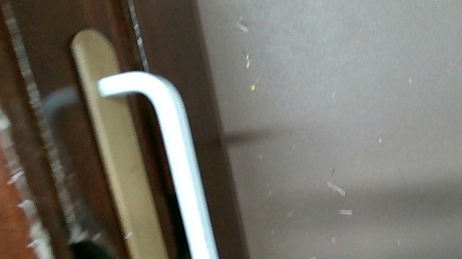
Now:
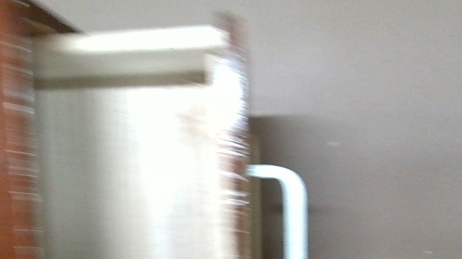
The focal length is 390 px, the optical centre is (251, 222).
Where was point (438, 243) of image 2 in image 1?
out of view
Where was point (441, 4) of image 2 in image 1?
out of view
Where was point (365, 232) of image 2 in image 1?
out of view
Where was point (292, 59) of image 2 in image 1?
out of view
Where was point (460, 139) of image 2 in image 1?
out of view
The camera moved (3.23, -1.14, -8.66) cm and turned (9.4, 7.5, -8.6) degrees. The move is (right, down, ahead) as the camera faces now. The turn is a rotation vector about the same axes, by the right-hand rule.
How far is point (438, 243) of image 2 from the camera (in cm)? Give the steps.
Same point in image 1: out of view, so can't triangulate
Estimated depth ≈ 38.0 cm
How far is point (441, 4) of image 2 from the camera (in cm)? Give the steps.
Same point in image 1: out of view, so can't triangulate
Estimated depth ≈ 35.8 cm
